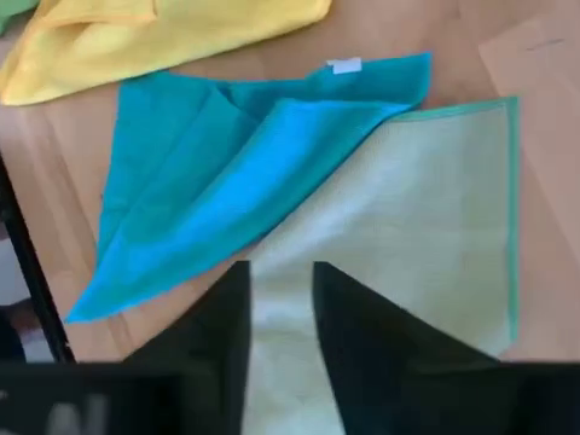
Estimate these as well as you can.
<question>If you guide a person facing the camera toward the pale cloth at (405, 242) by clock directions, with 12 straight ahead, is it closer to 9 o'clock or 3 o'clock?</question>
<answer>9 o'clock</answer>
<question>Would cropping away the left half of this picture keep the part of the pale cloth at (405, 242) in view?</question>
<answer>Yes</answer>
